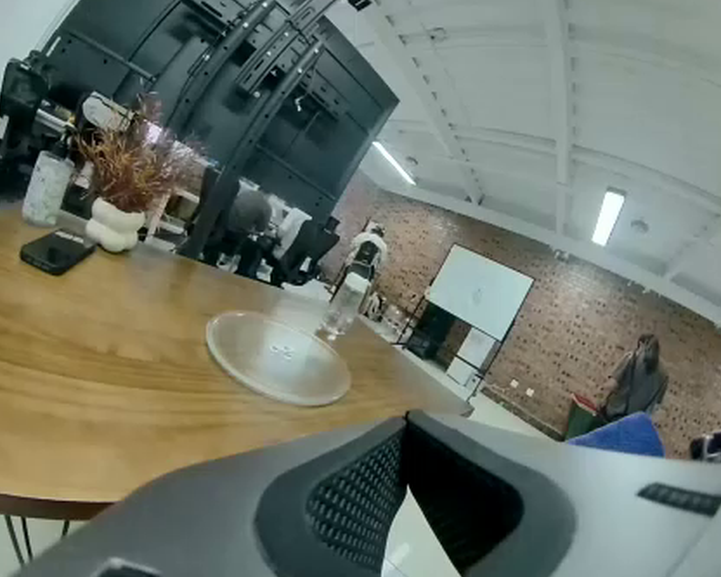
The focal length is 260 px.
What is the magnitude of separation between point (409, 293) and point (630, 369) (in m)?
3.281

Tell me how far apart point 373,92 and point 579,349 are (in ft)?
12.836

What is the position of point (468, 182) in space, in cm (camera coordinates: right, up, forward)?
(163.6, 166.2, 366.9)

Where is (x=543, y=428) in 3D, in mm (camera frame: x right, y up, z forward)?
(2489, -2001, 2847)

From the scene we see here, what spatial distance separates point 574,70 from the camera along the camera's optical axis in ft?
3.862

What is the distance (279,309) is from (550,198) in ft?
12.250

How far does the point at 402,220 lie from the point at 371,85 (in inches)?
153.52

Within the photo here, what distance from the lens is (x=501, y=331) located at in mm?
2887

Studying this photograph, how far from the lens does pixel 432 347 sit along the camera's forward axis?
3613 mm

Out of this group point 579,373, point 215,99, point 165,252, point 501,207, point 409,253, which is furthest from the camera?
point 409,253

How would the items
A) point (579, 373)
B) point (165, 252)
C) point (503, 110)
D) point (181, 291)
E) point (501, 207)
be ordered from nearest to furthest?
point (181, 291) < point (165, 252) < point (503, 110) < point (579, 373) < point (501, 207)

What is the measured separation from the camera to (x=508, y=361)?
3.313 meters

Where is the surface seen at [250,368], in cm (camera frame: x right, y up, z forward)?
(-15.6, -11.1, 35.6)

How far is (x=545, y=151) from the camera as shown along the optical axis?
2186mm

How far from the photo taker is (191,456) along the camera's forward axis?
0.193 m

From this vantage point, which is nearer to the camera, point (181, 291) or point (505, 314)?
point (181, 291)

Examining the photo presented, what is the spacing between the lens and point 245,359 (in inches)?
14.56

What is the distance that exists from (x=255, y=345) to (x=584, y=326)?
4.126 m

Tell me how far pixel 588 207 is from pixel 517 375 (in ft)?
8.206

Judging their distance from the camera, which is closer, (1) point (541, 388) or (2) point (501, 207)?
(1) point (541, 388)

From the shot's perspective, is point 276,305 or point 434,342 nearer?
point 276,305

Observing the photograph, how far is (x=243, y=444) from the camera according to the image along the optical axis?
0.236 metres

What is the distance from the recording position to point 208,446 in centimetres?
21.3
